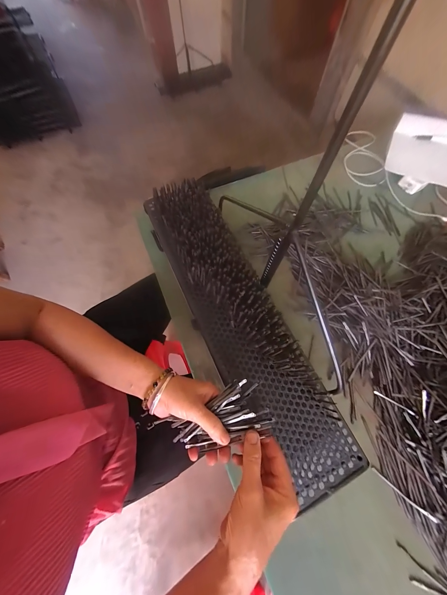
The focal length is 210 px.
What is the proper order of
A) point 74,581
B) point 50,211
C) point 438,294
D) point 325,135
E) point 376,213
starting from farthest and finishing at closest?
point 50,211
point 325,135
point 74,581
point 376,213
point 438,294

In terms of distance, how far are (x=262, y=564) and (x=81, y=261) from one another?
140.7 centimetres

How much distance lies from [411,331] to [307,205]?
0.399 meters

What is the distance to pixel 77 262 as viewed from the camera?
1.230m

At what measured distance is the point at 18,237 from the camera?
1348 millimetres

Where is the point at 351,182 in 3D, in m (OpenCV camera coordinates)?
(0.361, -0.325, 0.605)

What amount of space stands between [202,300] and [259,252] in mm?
219

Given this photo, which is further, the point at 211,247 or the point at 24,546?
the point at 211,247

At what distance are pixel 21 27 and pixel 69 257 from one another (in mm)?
1428

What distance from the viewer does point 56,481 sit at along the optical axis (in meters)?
0.215

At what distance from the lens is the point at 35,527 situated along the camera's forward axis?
18.7cm

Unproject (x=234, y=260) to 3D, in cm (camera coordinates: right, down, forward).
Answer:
(2.1, -6.6, 38.5)

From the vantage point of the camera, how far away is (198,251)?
386 mm

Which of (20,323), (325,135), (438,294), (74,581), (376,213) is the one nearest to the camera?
(20,323)

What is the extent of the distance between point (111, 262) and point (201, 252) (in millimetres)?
1020

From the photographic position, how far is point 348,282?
463 millimetres

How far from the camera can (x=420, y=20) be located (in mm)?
696

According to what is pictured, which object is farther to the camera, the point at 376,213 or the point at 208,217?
the point at 376,213

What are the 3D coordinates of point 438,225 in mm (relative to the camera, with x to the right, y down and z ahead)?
(559, -187, 556)

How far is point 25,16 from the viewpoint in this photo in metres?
1.320

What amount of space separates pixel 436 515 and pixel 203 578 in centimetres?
37.6

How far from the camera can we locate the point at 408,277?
496mm

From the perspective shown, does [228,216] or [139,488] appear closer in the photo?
[139,488]
